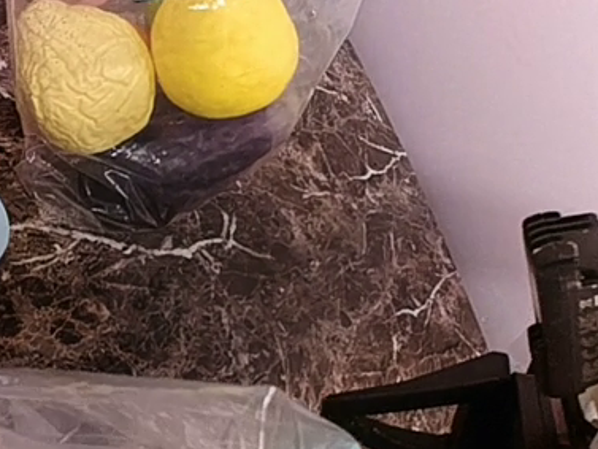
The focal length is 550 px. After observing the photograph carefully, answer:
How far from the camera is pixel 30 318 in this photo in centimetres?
26.8

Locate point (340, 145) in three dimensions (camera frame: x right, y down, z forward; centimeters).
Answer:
(4.6, -8.9, 60.5)

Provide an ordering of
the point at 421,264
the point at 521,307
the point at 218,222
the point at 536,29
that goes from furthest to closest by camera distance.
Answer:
the point at 521,307 → the point at 536,29 → the point at 421,264 → the point at 218,222

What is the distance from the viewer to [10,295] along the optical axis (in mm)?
263

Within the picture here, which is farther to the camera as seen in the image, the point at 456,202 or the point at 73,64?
the point at 456,202

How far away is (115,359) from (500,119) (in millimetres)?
631

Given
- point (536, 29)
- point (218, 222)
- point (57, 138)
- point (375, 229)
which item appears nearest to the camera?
point (57, 138)

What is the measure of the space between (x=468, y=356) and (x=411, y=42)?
0.474 m

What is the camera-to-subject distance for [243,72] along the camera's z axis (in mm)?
248

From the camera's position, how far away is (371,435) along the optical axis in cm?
22.3

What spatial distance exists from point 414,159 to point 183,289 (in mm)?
546

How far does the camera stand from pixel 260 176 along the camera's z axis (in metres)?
0.471

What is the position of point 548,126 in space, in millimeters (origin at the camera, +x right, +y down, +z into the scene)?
(346, -135, 694)

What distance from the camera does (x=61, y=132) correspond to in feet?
0.783

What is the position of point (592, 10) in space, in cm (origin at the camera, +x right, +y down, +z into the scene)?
(40.4, -29.0, 63.3)

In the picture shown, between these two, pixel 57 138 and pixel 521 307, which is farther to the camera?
pixel 521 307

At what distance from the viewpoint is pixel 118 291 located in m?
0.319

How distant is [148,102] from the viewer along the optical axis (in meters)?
0.260

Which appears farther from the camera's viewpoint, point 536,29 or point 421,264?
point 536,29

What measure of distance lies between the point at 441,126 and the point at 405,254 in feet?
0.875

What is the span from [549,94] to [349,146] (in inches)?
12.21

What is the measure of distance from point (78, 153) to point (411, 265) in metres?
0.440

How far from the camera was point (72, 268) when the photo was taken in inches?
11.80
